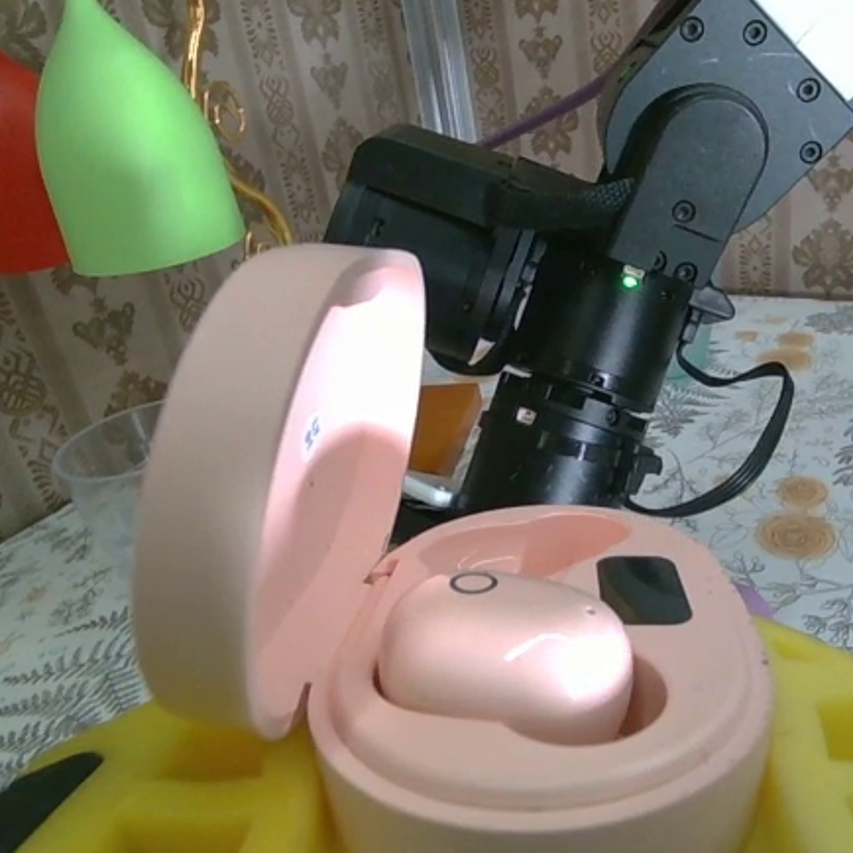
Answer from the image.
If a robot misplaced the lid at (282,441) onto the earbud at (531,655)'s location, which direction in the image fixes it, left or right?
Left
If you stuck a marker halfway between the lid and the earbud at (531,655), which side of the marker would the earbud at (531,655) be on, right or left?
Right
